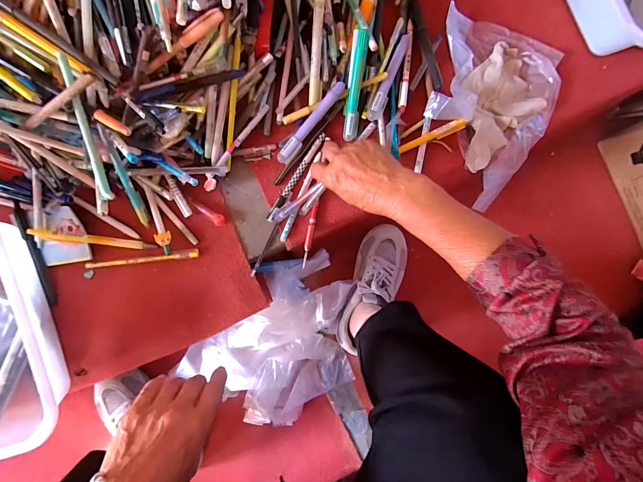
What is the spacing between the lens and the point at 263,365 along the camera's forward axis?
0.565m

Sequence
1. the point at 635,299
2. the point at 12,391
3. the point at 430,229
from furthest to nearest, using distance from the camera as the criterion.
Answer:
the point at 635,299 → the point at 12,391 → the point at 430,229

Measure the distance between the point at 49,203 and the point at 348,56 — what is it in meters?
0.427

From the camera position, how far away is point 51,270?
16.29 inches

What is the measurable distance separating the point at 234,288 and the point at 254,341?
0.148 meters

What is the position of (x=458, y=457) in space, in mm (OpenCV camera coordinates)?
(88, 140, 202)

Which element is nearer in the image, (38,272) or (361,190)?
(361,190)

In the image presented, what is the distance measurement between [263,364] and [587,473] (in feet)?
1.595

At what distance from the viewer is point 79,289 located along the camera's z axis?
0.421m

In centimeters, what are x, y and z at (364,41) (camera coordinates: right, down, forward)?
(5.2, -24.4, 38.2)

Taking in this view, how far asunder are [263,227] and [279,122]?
148 mm

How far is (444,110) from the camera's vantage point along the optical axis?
1.378 ft

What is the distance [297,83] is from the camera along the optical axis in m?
0.424

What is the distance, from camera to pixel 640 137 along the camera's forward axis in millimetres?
581

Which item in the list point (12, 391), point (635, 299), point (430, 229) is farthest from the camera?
point (635, 299)

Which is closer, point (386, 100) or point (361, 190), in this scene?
point (361, 190)

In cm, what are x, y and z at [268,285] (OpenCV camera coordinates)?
(-9.3, 7.8, 55.1)

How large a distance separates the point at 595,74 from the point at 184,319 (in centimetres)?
71.1

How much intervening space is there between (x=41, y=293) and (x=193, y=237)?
0.198 m

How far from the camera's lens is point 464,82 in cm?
43.8

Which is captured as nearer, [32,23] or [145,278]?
[32,23]

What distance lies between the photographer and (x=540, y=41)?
0.476m

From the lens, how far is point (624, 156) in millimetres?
617
